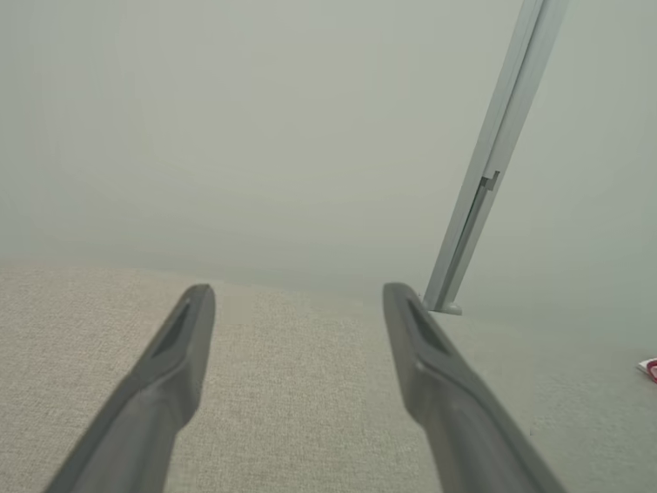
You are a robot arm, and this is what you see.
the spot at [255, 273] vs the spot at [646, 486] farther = spot at [255, 273]
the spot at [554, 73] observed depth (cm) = 68
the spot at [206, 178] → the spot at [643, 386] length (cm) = 62
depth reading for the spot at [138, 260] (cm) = 72
